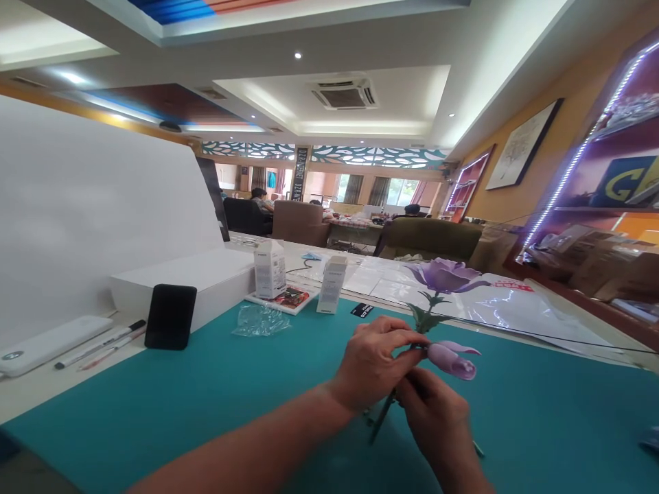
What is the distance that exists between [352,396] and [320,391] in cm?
3.5

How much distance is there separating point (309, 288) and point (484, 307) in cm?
73.7

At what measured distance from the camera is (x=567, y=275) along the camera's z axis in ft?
3.32

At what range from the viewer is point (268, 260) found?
0.62m

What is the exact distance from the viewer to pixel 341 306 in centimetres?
67.9

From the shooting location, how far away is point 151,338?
1.436 feet

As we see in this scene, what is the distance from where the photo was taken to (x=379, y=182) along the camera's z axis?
24.974 ft

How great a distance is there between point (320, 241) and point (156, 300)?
3.13 m

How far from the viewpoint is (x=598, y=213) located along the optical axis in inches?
49.82

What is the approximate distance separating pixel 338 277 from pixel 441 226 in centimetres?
165.9

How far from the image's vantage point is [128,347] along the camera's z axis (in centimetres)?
43.3

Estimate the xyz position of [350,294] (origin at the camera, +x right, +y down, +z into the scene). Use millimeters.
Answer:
(76, 229, 775)

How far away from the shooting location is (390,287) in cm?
90.5

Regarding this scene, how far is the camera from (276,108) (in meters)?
4.97

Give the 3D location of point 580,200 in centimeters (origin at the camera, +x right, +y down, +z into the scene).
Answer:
(146.1, -36.0, 127.4)

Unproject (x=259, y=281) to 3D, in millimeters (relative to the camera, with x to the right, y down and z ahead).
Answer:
(-210, 136, 644)
